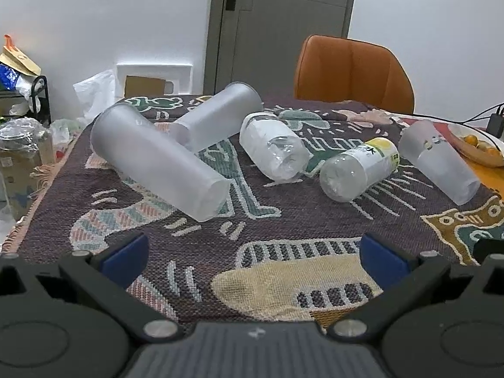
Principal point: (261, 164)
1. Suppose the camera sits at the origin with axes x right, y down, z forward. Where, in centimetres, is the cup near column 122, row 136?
-16.0, -2.6, 36.6
